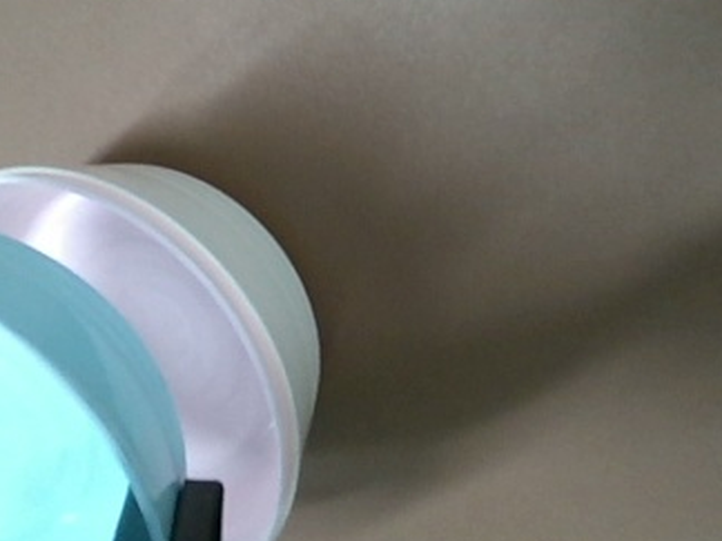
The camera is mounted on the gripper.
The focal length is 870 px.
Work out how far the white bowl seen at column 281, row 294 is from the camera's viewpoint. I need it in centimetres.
21.6 cm
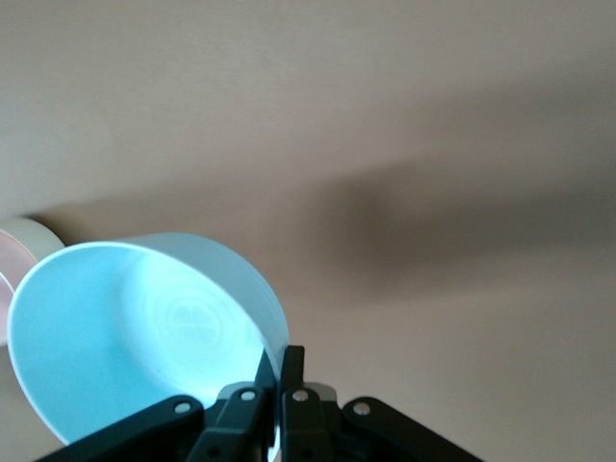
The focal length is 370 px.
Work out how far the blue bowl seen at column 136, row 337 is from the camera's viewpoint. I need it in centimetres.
19.0 cm
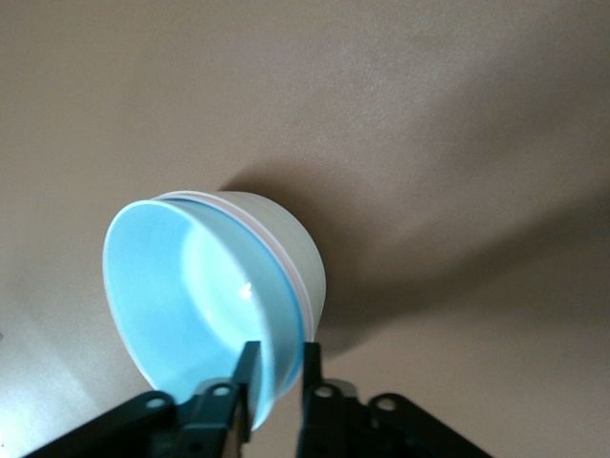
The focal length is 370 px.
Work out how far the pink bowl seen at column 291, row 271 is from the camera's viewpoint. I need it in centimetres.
16.4 cm
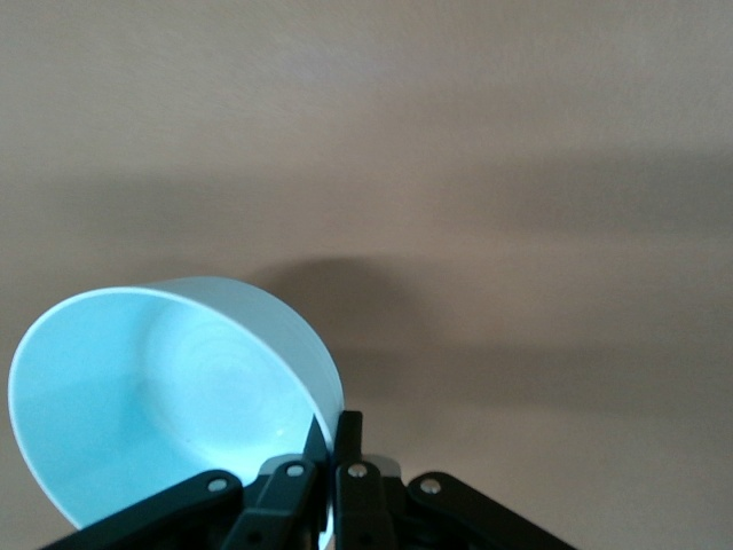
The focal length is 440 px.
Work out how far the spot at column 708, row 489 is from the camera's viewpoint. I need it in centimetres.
21.5 cm
